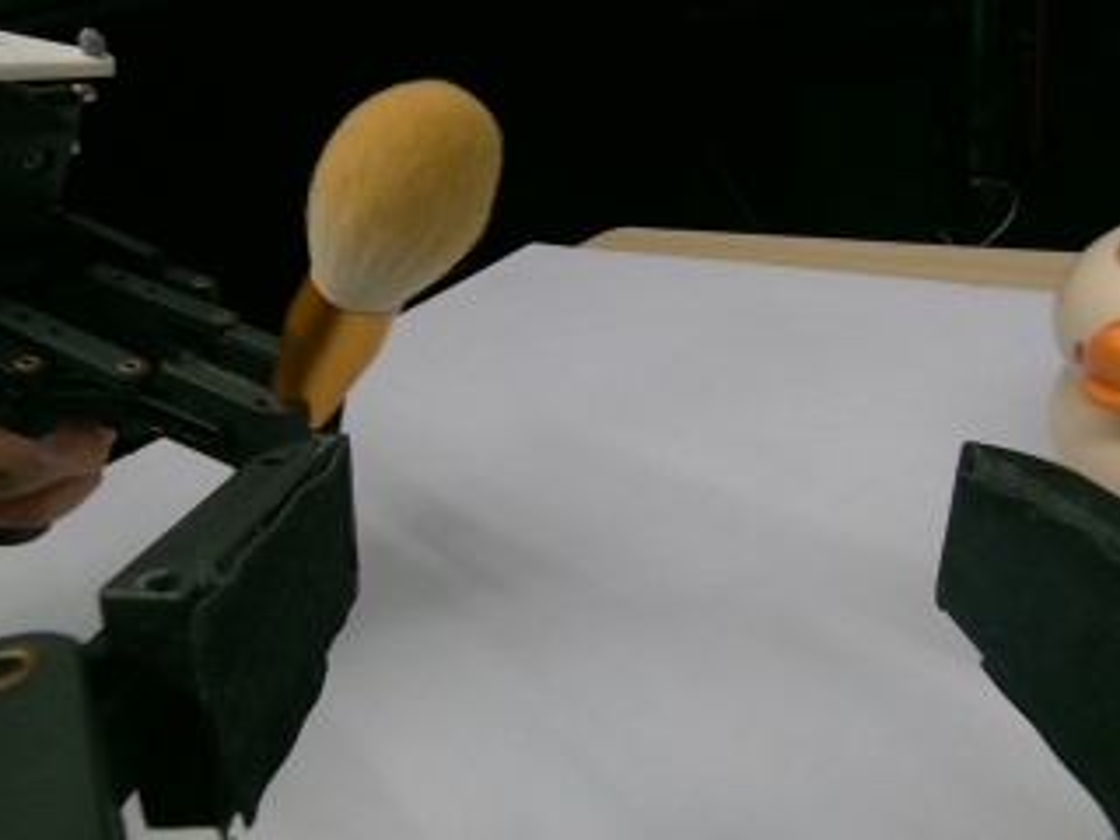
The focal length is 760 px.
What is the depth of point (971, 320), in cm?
38.0
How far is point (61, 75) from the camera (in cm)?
20.7
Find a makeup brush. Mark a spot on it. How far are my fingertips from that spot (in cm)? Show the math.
Where the fingertips would meet: at (633, 464), depth ≈ 11.2 cm
Makeup brush: at (407, 173), depth ≈ 16.1 cm
Ahead = object depth − fingertip depth = 16.1 − 11.2 = 4.9 cm
Right of the fingertips ≈ -4.4 cm
Down from the fingertips ≈ -5.9 cm
Distance = √(ahead² + right² + down²) = √(4.9² + (-4.4)² + (-5.9)²) = 8.8 cm
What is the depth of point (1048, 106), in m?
1.596
